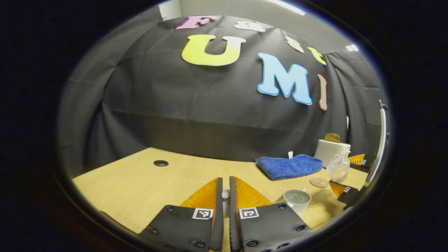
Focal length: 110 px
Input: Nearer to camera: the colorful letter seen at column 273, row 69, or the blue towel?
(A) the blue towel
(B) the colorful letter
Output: A
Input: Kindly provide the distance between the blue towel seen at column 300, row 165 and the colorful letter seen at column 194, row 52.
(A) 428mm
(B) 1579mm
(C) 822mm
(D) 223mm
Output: C
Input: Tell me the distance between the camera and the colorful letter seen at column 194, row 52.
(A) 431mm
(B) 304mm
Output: A
